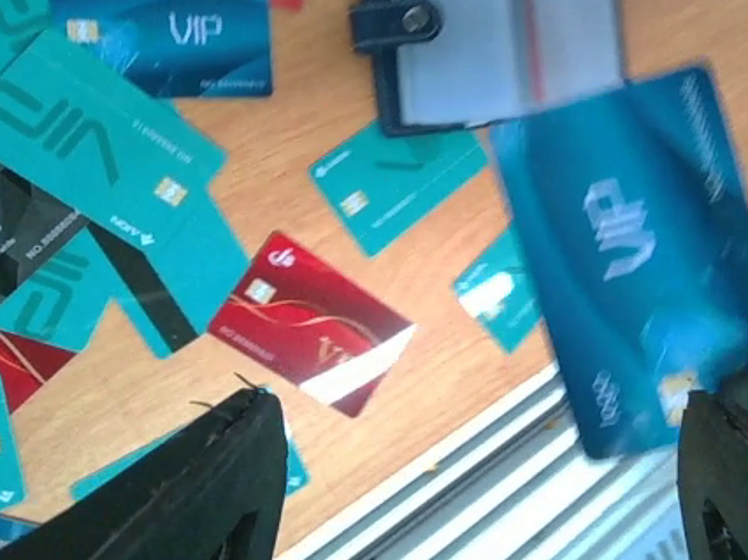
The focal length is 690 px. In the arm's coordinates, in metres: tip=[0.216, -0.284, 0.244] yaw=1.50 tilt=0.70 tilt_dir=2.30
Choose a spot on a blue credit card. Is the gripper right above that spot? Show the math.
Blue credit card: pixel (185, 34)
Where the gripper would land: (214, 275)
Offset right in the picture: about -0.014 m
Offset up in the picture: about 0.103 m
Picture right, in the arm's axes = (cos(yaw), sin(yaw)) = (cos(1.50), sin(1.50)) = (0.071, 0.997)
Picture up, in the arm's axes = (-sin(yaw), cos(yaw)) = (-0.997, 0.071)
Move = offset right * picture right + offset up * picture up = -0.014 * (0.071, 0.997) + 0.103 * (-0.997, 0.071) = (-0.104, -0.007) m
Target = tip + move = (0.216, -0.284) + (-0.104, -0.007) = (0.112, -0.291) m
Length of the move = sqrt((-0.104)^2 + (-0.007)^2) = 0.104 m
Lined up (within 0.02 m)? 0.104 >= 0.02, so no
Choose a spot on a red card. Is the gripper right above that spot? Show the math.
Red card: pixel (294, 315)
Where the gripper would land: (214, 275)
Offset right in the picture: about 0.036 m
Offset up in the picture: about -0.021 m
Picture right, in the arm's axes = (cos(yaw), sin(yaw)) = (cos(1.50), sin(1.50)) = (0.071, 0.997)
Picture up, in the arm's axes = (-sin(yaw), cos(yaw)) = (-0.997, 0.071)
Move = offset right * picture right + offset up * picture up = 0.036 * (0.071, 0.997) + (-0.021) * (-0.997, 0.071) = (0.023, 0.034) m
Target = tip + move = (0.216, -0.284) + (0.023, 0.034) = (0.239, -0.250) m
Length of the move = sqrt(0.023^2 + 0.034^2) = 0.041 m
Lined up (within 0.02 m)? 0.041 >= 0.02, so no
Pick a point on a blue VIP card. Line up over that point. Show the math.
Blue VIP card: pixel (625, 190)
Where the gripper would land: (214, 275)
Offset right in the picture: about 0.055 m
Offset up in the picture: about 0.035 m
Picture right, in the arm's axes = (cos(yaw), sin(yaw)) = (cos(1.50), sin(1.50)) = (0.071, 0.997)
Picture up, in the arm's axes = (-sin(yaw), cos(yaw)) = (-0.997, 0.071)
Move = offset right * picture right + offset up * picture up = 0.055 * (0.071, 0.997) + 0.035 * (-0.997, 0.071) = (-0.031, 0.057) m
Target = tip + move = (0.216, -0.284) + (-0.031, 0.057) = (0.185, -0.227) m
Length of the move = sqrt((-0.031)^2 + 0.057^2) = 0.065 m
Already lined up (within 0.02 m)? 0.065 >= 0.02, so no
